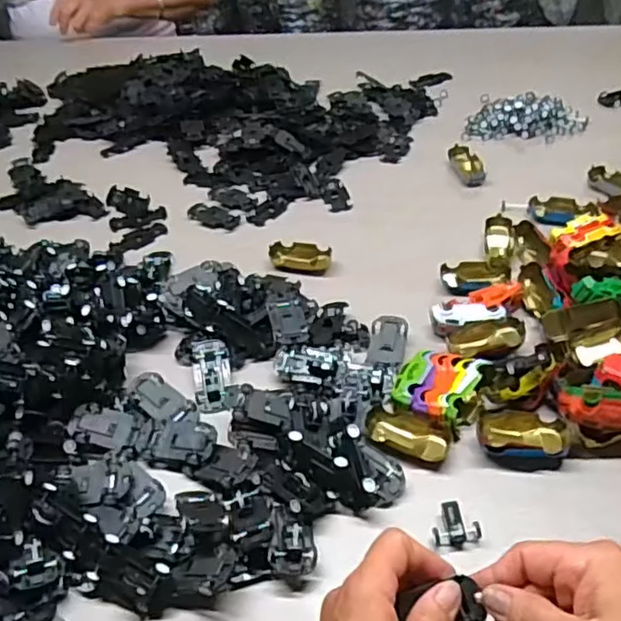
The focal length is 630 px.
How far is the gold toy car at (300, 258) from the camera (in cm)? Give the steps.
Edges: (268, 254), (331, 260)
True size: about 6.5 cm
Apparent size = sqrt((331 - 268)^2 + (260 - 254)^2) = 63 px
Distance = focal length * true size / apparent size = 630 * 6.5 / 63 = 65.0 cm
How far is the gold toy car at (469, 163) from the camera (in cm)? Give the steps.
Edges: (452, 146), (482, 185)
True size: about 5.7 cm
Apparent size = sqrt((482 - 452)^2 + (185 - 146)^2) = 49 px
Distance = focal length * true size / apparent size = 630 * 5.7 / 49 = 73.3 cm
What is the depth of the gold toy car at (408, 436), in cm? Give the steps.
Edges: (366, 417), (449, 450)
True size: about 6.6 cm
Apparent size = sqrt((449 - 366)^2 + (450 - 417)^2) = 89 px
Distance = focal length * true size / apparent size = 630 * 6.6 / 89 = 46.7 cm
